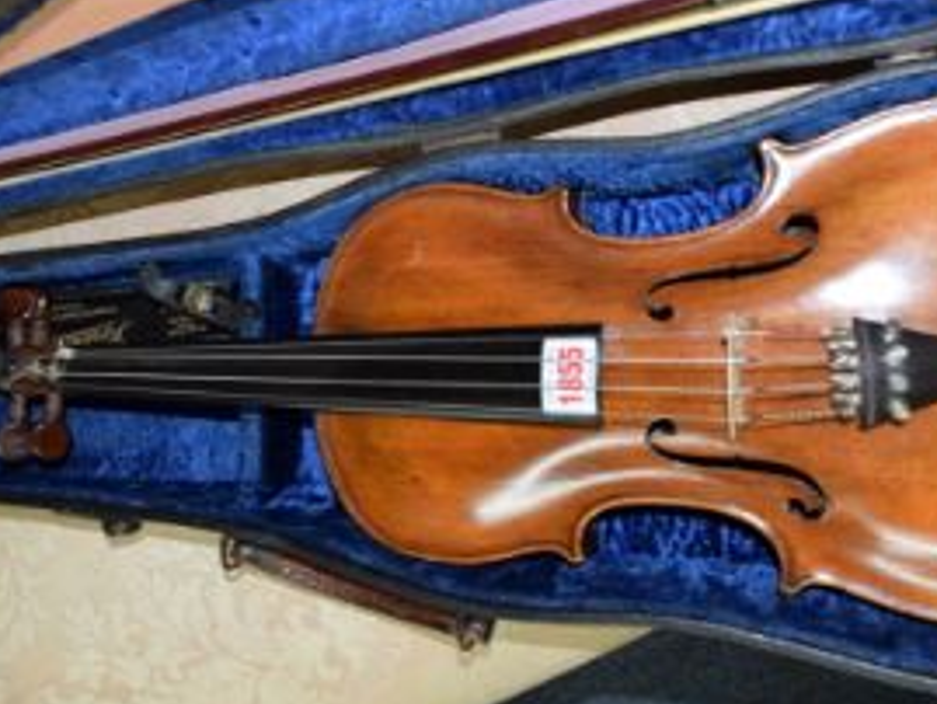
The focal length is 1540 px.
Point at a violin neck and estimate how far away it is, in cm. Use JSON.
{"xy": [357, 378], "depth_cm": 77.9}
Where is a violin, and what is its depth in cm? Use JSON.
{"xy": [719, 371], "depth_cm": 73.3}
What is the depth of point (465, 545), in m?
0.788
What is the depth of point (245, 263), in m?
0.855
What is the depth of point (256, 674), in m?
0.968
